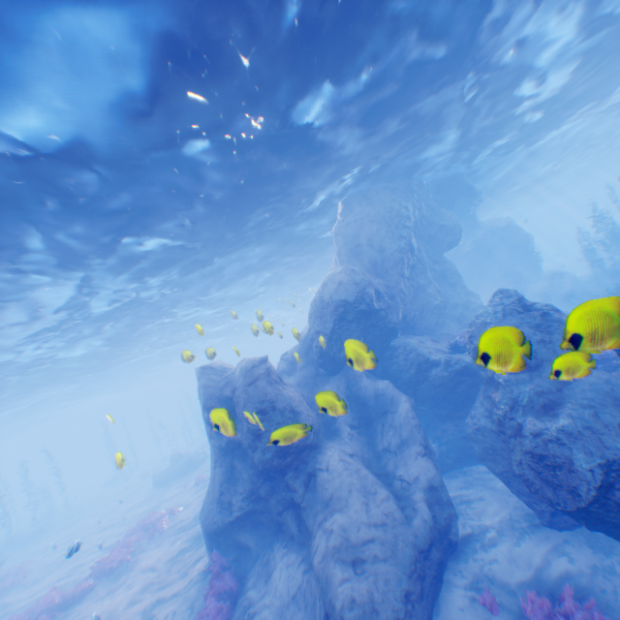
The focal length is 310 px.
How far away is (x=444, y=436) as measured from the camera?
12.9 m

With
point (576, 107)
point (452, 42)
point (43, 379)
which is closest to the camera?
point (452, 42)

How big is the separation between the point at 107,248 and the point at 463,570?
15.8 metres

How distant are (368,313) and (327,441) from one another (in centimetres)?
504

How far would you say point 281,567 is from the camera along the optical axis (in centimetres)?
899

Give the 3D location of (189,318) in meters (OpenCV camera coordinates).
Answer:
(-10.91, 0.74, 28.03)

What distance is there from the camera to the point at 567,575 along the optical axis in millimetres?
7281

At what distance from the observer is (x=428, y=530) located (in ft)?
27.3

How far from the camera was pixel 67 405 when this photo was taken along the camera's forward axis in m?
47.0

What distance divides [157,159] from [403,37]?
7.78 metres

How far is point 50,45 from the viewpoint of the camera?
5.60 meters

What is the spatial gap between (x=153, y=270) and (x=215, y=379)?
25.6 feet

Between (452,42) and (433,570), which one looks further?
(452,42)

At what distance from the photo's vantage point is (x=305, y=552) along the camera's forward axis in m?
8.83

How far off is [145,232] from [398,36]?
1080 centimetres

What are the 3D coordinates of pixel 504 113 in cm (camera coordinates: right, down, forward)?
(979, -988, 1562)

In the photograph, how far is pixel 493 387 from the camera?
388 inches

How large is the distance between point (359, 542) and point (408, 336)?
8231 millimetres

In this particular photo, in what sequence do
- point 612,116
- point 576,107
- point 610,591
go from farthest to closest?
point 612,116 → point 576,107 → point 610,591

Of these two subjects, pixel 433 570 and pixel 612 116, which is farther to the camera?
pixel 612 116

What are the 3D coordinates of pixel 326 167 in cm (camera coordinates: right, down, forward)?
(73, -619, 1342)

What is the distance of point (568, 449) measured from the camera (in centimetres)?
631

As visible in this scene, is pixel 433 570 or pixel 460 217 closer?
pixel 433 570
